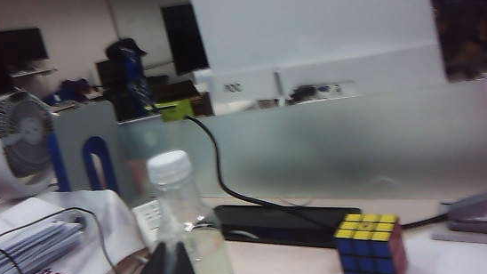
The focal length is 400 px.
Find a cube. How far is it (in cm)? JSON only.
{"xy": [371, 253], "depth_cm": 42.6}
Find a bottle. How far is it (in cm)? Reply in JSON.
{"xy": [189, 235], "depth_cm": 37.6}
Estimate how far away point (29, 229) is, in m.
0.64
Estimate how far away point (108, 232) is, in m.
0.63
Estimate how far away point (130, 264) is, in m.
0.60
